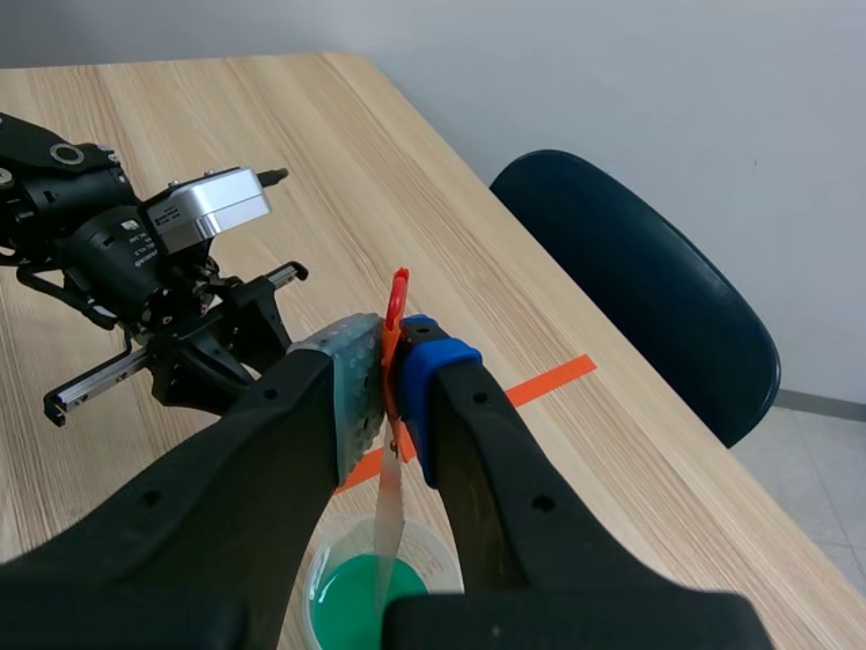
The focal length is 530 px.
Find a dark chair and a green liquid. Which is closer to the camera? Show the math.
Dark chair: pixel (650, 299), depth ~ 60.7 cm
Green liquid: pixel (345, 596), depth ~ 35.1 cm
Depths: 35.1 < 60.7
Answer: green liquid
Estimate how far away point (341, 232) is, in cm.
59.7
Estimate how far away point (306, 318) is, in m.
0.512
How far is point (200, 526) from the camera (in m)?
0.066
